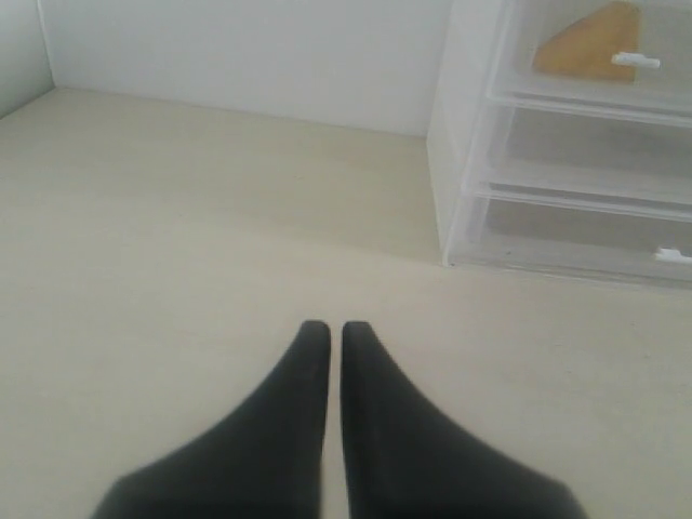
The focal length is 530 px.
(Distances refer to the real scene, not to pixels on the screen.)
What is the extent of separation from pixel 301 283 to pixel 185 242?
114 millimetres

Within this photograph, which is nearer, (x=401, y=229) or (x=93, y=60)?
(x=401, y=229)

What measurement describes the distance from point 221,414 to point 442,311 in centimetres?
18.8

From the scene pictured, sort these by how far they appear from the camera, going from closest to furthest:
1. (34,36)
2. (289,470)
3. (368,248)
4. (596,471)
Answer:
1. (289,470)
2. (596,471)
3. (368,248)
4. (34,36)

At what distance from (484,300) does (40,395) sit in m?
0.325

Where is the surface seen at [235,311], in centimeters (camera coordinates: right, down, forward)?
(-8.2, 5.8, 40.1)

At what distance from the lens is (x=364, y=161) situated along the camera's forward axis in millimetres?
631

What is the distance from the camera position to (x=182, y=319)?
390 mm

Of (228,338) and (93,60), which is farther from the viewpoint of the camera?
(93,60)

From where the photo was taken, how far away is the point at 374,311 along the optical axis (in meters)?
0.416

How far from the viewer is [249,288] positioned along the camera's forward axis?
42.6 cm

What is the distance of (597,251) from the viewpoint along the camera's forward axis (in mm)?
466

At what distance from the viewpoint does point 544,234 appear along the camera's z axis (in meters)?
0.464

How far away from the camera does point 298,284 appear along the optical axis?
434mm

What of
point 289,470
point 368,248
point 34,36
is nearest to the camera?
point 289,470

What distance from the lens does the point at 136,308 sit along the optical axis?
15.57 inches

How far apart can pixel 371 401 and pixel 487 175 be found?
1.264ft

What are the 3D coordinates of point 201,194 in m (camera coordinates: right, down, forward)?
(-0.144, -0.042, 0.538)

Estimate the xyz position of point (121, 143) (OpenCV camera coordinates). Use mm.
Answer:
(-255, -106, 615)

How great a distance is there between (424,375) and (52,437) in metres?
0.230

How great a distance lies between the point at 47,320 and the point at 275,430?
0.370 m

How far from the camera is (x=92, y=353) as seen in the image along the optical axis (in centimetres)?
35.8
